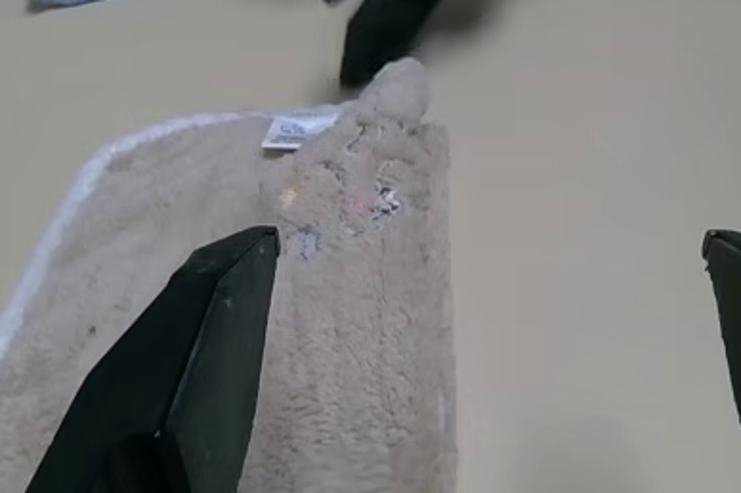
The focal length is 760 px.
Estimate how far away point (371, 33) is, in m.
0.33
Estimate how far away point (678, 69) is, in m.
0.32
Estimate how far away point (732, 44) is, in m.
0.33
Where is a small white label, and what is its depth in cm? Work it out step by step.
Pixel: (291, 130)
Opposite edges: (268, 135), (331, 126)
Apparent span = √((331 - 268)² + (135 - 126)²) = 64 px
True span ≈ 2.4 cm
Depth = focal length · true span / apparent span = 760 · 2.4 / 64 = 28.5 cm
